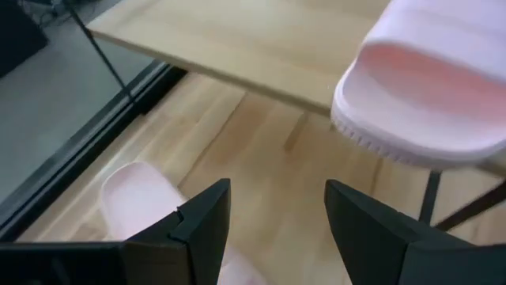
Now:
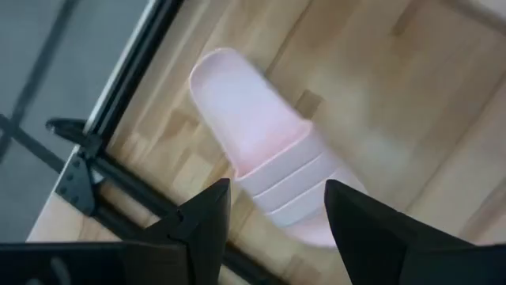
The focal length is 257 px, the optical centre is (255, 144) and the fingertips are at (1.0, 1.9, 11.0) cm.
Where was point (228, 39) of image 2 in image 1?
[150, 158]
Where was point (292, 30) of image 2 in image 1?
[205, 151]
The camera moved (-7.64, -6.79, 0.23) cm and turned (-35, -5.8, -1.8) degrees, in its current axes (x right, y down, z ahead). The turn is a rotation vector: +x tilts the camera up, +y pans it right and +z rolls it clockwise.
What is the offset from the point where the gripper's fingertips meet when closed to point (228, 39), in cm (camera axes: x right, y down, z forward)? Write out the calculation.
Match in image 1: (150, 158)
Lens distortion: small
With the camera's turn undone = (150, 158) rotated by (35, 5.8, 1.8) degrees = (167, -17)
Parallax in x = 167 - 228 = -61 px
Pixels from centre = 167 - 255 = -88 px
Depth = (focal length * move right - pixels from centre * move ahead) / parallax = (257 * (-7.64) - (-88) * 0.23) / (-61) = (-1963.48 - (-20.24)) / (-61) = -1943.24 / (-61) = 31.9 cm
Right of the camera = (x - centre x) * depth / focal length = (228 - 255) * 31.9 / 257 = -3.4 cm
Down from the camera = (y - centre y) * depth / focal length = (39 - 144) * 31.9 / 257 = -13.0 cm
From the fingertips = (right, down, depth) - fingertips = (-3.4, -13.0, 31.9) - (1.0, 1.9, 11.0) = (-4.4, -14.9, 20.9) cm
Between the fingers? no
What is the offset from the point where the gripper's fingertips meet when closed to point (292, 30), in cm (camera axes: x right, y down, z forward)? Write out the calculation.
Match in image 1: (205, 151)
Lens distortion: small
With the camera's turn undone = (205, 151) rotated by (35, 5.8, 1.8) degrees = (228, -26)
Parallax in x = 228 - 292 = -64 px
Pixels from centre = 228 - 255 = -27 px
Depth = (focal length * move right - pixels from centre * move ahead) / parallax = (257 * (-7.64) - (-27) * 0.23) / (-64) = (-1963.48 - (-6.21)) / (-64) = -1957.27 / (-64) = 30.6 cm
Right of the camera ≈ 4.5 cm
Down from the camera ≈ -13.7 cm
From the fingertips = (right, down, depth) - fingertips = (4.5, -13.7, 30.6) - (1.0, 1.9, 11.0) = (3.5, -15.6, 19.6) cm
Between the fingers? no
